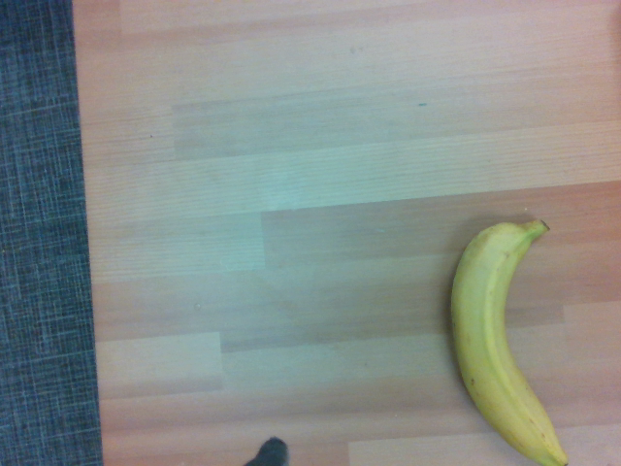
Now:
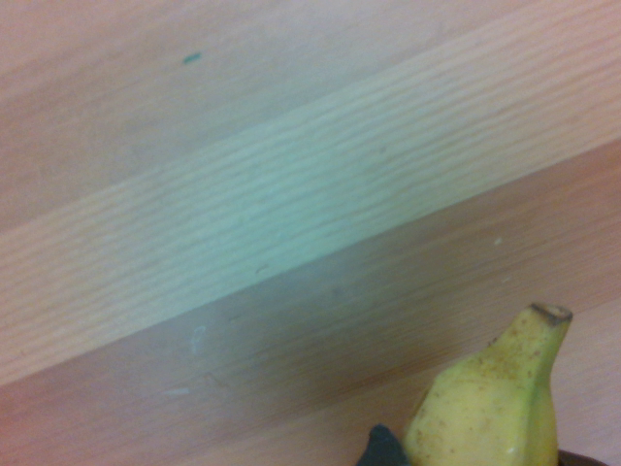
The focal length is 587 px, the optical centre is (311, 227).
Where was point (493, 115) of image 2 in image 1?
[525, 166]
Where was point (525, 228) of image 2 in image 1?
[524, 207]
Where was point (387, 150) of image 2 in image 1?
[488, 168]
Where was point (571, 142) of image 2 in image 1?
[547, 183]
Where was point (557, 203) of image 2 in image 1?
[537, 201]
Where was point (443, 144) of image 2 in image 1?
[507, 171]
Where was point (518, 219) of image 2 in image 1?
[523, 203]
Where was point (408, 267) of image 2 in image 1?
[481, 209]
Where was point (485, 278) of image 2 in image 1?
[506, 220]
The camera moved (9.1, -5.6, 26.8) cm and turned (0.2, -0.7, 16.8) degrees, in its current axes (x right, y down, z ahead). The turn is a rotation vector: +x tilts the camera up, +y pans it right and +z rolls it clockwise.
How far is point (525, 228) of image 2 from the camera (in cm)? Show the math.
In image 1: (524, 207)
Lens distortion: small
Without the rotation = (524, 207) rotated by (-0.2, 0.7, -16.8) degrees = (517, 147)
Parallax in y = 147 − 228 = -81 px
Pixels from centre = 147 − 227 = -80 px
Depth = (focal length × move down − pixels from centre × move ahead) / parallax = (587 × (-5.6) − (-80) × 26.8) / (-81) = (-3287.2 − (-2144)) / (-81) = -1143.2 / (-81) = 14.1 cm
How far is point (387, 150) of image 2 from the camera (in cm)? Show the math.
In image 1: (488, 168)
Lens distortion: small
Without the rotation = (488, 168) rotated by (-0.2, 0.7, -16.8) degrees = (471, 120)
Parallax in x = 471 − 387 = 84 px
Pixels from centre = 471 − 311 = 160 px
Depth = (focal length × move right − pixels from centre × move ahead) / parallax = (587 × 9.1 − 160 × 26.8) / 84 = (5341.7 − 4288) / 84 = 1053.7 / 84 = 12.5 cm
